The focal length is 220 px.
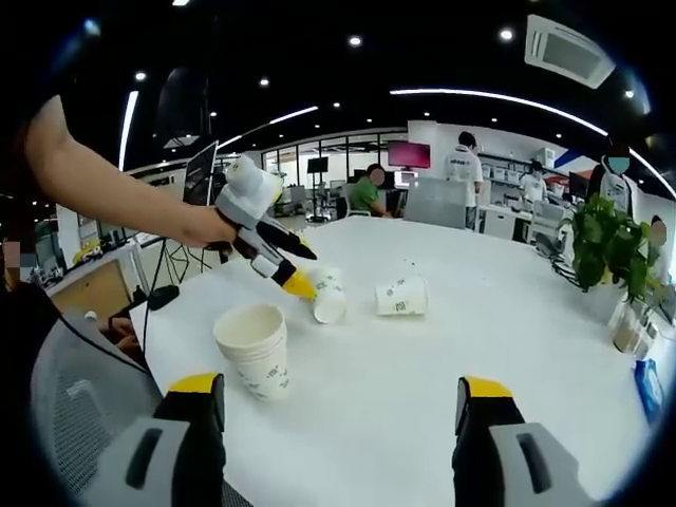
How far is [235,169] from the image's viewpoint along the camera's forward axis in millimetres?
216

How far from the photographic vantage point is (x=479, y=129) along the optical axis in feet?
11.442

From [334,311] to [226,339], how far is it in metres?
0.188

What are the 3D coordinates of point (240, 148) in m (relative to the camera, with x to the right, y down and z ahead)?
(-2.705, -3.356, 4.963)

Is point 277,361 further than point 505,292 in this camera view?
No

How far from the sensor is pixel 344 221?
45.09 inches

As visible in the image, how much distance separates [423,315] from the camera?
1.213 feet

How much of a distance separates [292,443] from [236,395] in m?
0.095

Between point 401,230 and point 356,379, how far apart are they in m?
0.802

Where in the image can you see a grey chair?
(74,391)

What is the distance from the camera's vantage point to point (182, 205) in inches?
9.03

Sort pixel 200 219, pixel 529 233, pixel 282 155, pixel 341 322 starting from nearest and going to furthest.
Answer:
pixel 200 219
pixel 341 322
pixel 529 233
pixel 282 155

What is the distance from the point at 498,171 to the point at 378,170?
10.654ft

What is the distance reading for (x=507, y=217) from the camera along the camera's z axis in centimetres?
208.4

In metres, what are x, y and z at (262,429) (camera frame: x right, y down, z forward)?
(-0.082, 0.168, 0.182)

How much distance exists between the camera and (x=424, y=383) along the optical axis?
23.5 centimetres

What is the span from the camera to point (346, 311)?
0.393 metres

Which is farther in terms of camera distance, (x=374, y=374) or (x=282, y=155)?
(x=282, y=155)
